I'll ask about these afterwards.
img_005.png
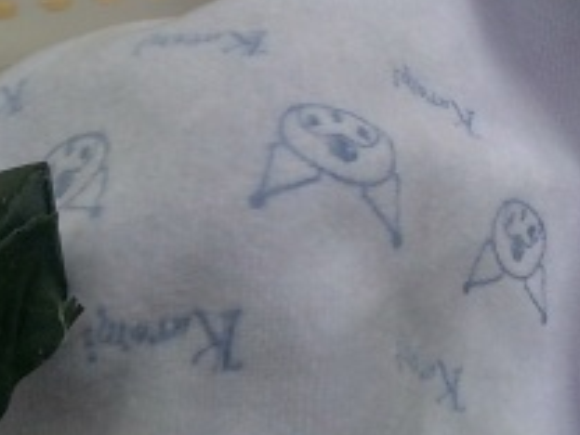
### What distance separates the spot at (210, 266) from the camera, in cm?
8.4

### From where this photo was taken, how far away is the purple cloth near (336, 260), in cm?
9.3

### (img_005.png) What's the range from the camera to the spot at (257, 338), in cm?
8.3

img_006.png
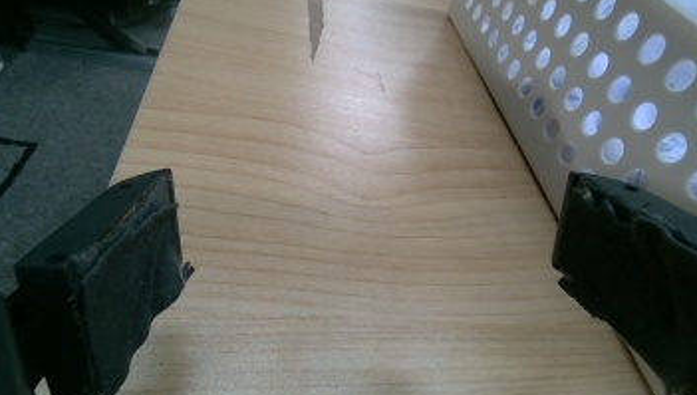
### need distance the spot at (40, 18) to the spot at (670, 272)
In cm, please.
149.5

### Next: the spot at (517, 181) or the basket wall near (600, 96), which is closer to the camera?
basket wall near (600, 96)

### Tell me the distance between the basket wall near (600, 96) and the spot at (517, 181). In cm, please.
4.7

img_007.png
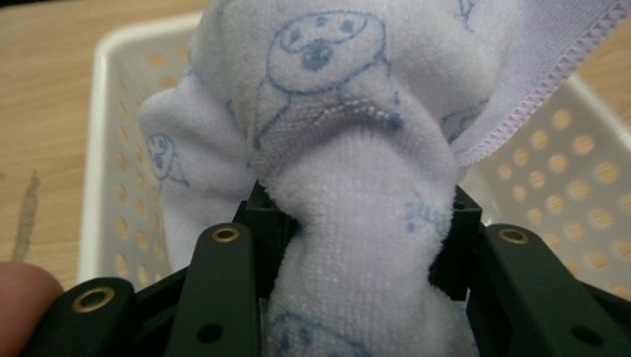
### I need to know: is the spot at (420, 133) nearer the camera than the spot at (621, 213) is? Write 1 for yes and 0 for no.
1

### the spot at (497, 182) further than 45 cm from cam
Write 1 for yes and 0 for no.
0

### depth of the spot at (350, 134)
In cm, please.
6.6

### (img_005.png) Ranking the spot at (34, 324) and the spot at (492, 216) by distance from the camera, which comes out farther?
spot at (492, 216)

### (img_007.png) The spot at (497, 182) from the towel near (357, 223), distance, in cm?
17.2

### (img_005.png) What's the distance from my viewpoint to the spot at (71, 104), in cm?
10.2

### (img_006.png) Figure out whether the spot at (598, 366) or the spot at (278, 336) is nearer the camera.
spot at (278, 336)

